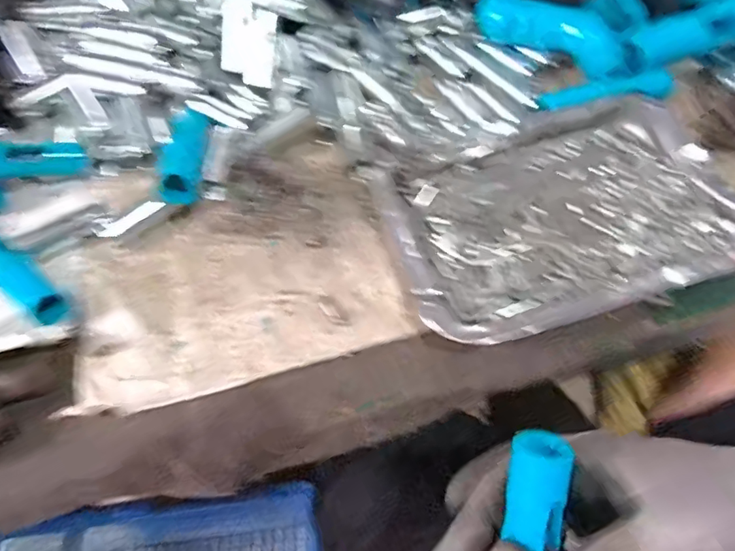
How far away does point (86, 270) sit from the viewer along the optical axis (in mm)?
395

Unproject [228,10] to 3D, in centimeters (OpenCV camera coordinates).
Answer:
(-13.5, -25.7, 50.4)

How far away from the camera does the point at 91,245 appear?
0.412 meters

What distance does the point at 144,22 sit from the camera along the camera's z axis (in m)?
0.533

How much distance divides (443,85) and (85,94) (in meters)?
0.335

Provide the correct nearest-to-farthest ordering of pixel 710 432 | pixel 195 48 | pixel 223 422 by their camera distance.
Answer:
pixel 223 422, pixel 195 48, pixel 710 432

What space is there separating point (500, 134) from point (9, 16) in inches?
19.59

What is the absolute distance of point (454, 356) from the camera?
0.348m

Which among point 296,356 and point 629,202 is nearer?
point 296,356

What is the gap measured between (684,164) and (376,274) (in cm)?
25.9

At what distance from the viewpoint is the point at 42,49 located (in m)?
0.502

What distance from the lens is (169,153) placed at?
1.512 feet

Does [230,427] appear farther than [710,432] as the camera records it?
No

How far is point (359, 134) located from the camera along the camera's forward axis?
0.463 metres

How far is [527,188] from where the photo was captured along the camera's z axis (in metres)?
0.428

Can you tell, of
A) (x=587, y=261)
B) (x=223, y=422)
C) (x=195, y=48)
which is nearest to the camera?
(x=223, y=422)

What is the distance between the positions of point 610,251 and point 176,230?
1.124ft

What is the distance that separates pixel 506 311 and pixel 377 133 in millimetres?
204

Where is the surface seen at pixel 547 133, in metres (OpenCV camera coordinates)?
(0.155, -0.122, 0.448)

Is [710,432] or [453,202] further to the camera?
[710,432]

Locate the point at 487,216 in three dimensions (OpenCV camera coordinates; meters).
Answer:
(0.095, -0.047, 0.412)

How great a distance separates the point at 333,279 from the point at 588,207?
0.211 m

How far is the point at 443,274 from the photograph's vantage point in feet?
1.232
